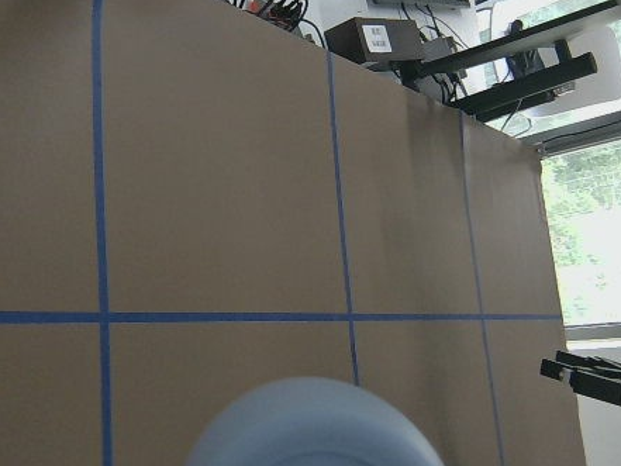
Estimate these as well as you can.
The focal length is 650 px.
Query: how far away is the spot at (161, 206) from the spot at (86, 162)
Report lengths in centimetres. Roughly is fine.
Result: The distance is about 8 centimetres.
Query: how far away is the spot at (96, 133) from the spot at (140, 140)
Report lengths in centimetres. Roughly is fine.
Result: The distance is about 4 centimetres.
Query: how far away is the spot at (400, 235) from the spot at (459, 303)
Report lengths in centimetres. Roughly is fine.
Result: The distance is about 15 centimetres.
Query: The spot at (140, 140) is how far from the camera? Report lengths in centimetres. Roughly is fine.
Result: Maybe 62 centimetres.
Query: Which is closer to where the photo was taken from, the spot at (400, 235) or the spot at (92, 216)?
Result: Looks like the spot at (92, 216).
